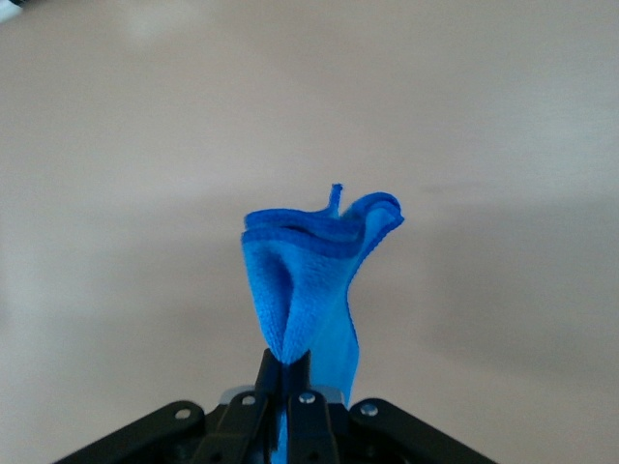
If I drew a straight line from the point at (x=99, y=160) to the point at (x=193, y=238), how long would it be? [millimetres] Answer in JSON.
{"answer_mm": 196}
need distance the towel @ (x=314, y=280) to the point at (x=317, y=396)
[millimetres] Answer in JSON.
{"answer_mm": 47}
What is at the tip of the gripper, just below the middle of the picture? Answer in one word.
Cloth
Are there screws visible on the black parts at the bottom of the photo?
Yes, several screws can be seen on the black parts.
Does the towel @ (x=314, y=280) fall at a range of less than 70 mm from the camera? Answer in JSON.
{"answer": false}
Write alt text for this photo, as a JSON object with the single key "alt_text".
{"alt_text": "A black gripper holding a bunched-up blue cloth above a plain, pale surface"}
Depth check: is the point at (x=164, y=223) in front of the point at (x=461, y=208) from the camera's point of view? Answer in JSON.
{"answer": false}
